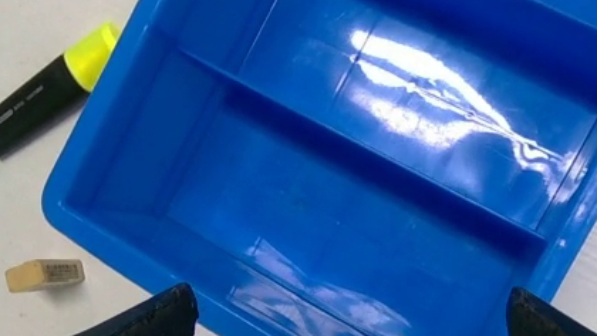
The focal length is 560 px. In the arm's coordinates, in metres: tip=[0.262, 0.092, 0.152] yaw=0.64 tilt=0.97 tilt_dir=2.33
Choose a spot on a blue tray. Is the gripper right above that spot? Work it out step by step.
Blue tray: pixel (344, 229)
Where the gripper would land: (404, 289)
Offset right in the image ≈ -0.032 m
Offset up in the image ≈ 0.030 m
Image right, in the arm's axes = (cos(yaw), sin(yaw)) = (cos(0.64), sin(0.64)) = (0.802, 0.597)
Image up, in the arm's axes = (-sin(yaw), cos(yaw)) = (-0.597, 0.802)
Move = offset right × image right + offset up × image up = -0.032 × (0.802, 0.597) + 0.030 × (-0.597, 0.802) = (-0.044, 0.005) m
Goal = tip + move = (0.262, 0.092) + (-0.044, 0.005) = (0.218, 0.097) m
Distance to move = √((-0.044)² + 0.005²) = 0.044 m
Lined up (within 0.02 m)? 0.044 ≥ 0.02, so no
